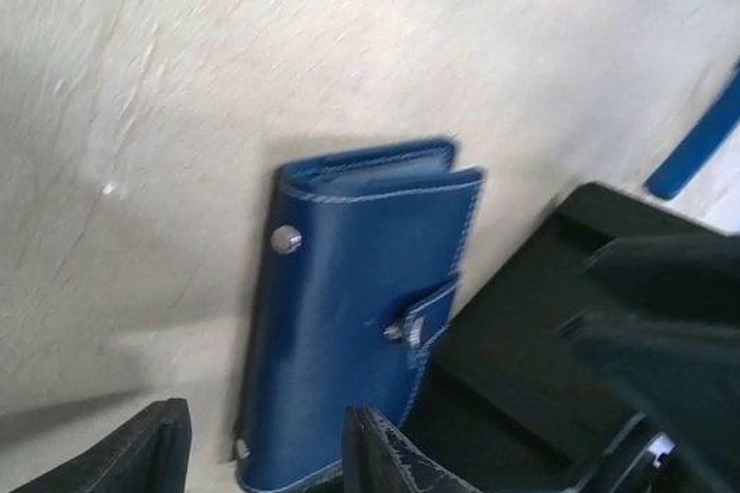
Can you confirm the blue clamp located at (725, 111) lies to the right of the end effector? (Y/N)
Y
Can you confirm the card holder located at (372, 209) lies to the right of the end effector? (Y/N)
Y
How far does the arm still need to advance before the fingertips are even with the card holder? No need to be exact.
In the gripper's forward direction, the gap from the tips to the card holder measures 5 cm.
